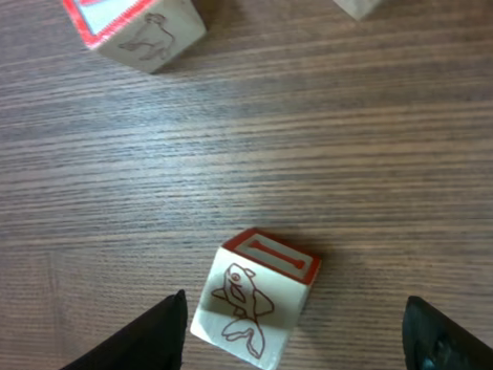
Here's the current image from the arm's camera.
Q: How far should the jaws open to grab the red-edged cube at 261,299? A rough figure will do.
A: 3 cm
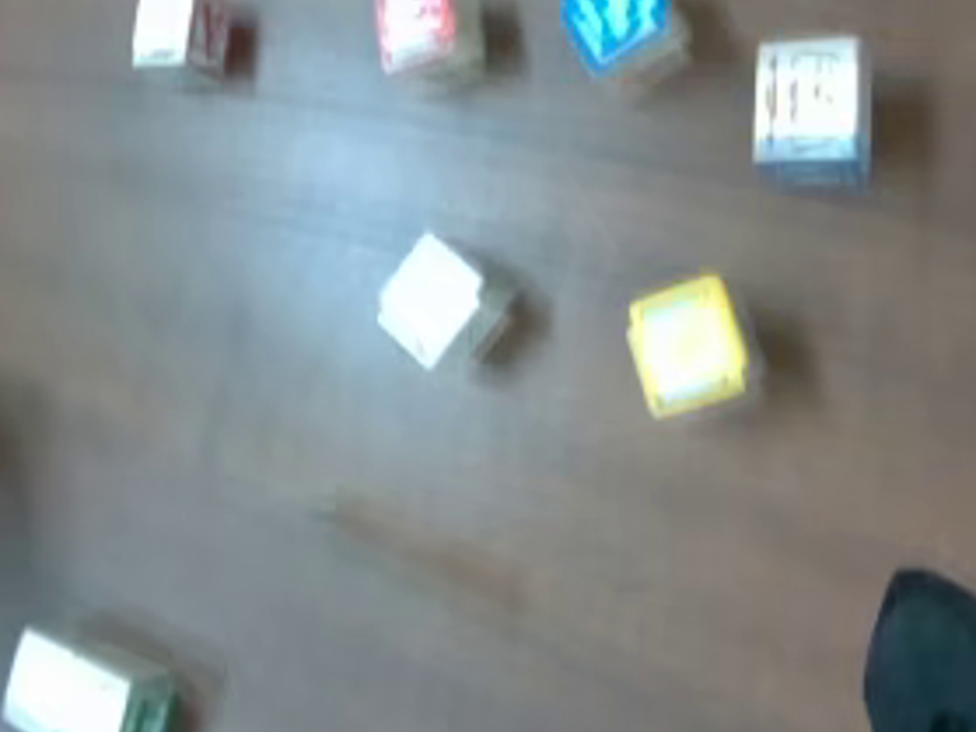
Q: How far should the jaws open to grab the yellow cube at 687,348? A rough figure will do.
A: 3 cm
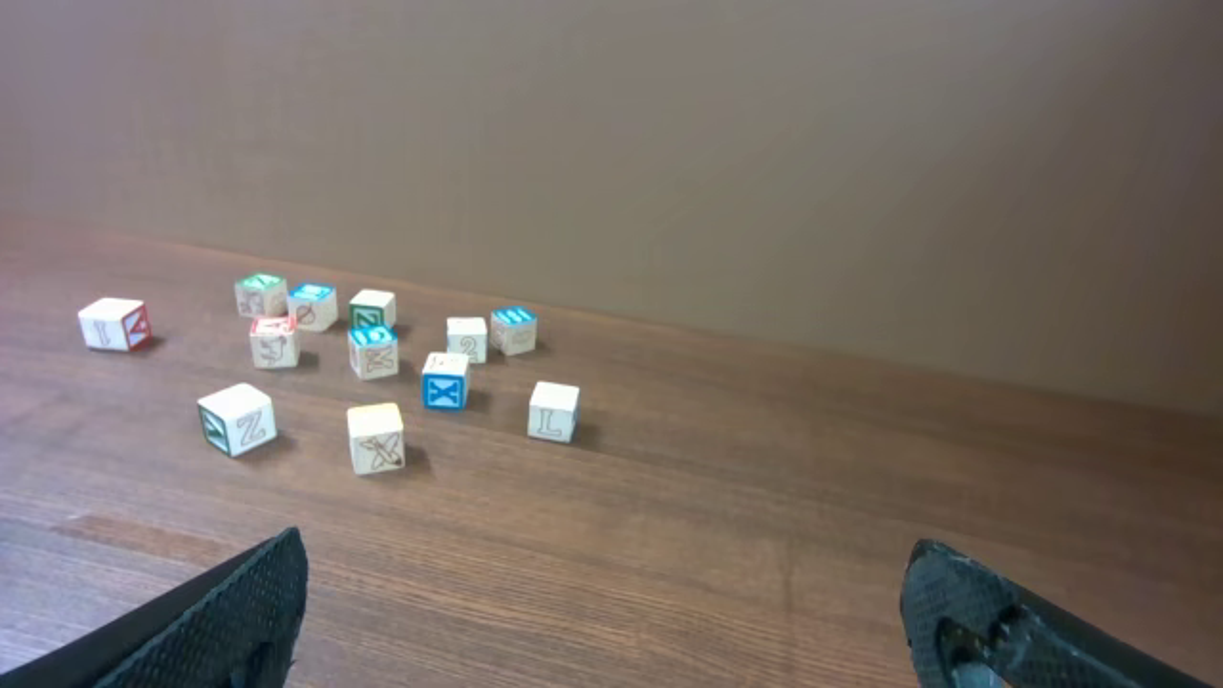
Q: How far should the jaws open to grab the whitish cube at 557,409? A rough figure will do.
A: 3 cm
